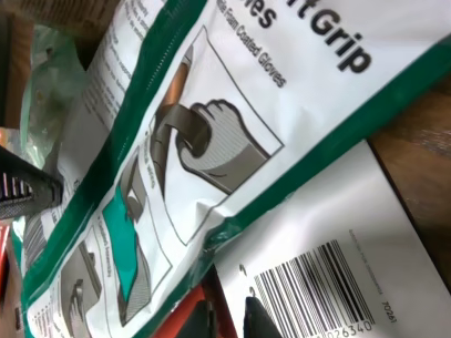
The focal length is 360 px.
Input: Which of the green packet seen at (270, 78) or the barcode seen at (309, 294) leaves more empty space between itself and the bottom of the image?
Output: the green packet
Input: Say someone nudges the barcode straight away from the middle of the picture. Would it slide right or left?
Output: right
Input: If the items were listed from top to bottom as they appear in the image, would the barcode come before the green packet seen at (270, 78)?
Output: no
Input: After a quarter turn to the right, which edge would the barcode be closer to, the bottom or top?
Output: bottom
